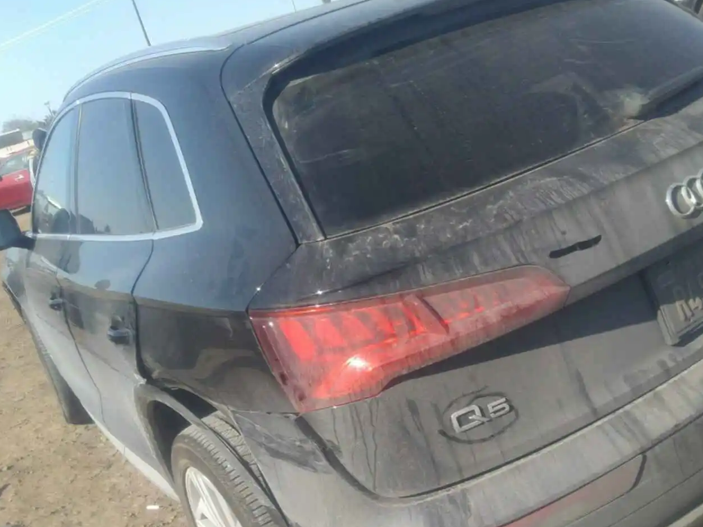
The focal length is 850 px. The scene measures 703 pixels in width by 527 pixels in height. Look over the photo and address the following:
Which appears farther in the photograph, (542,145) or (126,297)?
(126,297)

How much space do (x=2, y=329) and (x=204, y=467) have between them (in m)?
6.91

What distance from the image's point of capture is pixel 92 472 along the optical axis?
4.75m

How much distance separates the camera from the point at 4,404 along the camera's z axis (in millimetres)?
6275

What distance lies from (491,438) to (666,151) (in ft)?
2.79

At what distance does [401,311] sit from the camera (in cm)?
189

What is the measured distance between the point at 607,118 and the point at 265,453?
1.27m

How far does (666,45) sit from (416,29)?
0.79m

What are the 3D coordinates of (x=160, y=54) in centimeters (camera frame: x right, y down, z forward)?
(-64, -70, 297)

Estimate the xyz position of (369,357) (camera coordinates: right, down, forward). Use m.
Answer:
(0.04, 0.21, 1.89)

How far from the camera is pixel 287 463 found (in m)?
2.14

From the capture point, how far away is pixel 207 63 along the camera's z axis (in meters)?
2.55

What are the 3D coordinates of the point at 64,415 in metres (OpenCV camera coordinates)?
(-1.81, 0.97, 5.49)

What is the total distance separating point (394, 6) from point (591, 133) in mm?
697

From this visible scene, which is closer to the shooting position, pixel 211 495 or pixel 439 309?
pixel 439 309

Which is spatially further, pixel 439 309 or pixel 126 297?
pixel 126 297

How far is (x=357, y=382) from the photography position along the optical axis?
191 cm

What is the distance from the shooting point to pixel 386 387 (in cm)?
191

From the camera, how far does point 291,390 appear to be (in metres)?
2.01

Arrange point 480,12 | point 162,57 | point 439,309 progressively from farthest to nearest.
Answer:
point 162,57
point 480,12
point 439,309

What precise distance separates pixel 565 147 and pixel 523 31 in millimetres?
453

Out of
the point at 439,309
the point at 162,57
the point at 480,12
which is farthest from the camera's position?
the point at 162,57

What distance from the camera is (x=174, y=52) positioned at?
290 cm
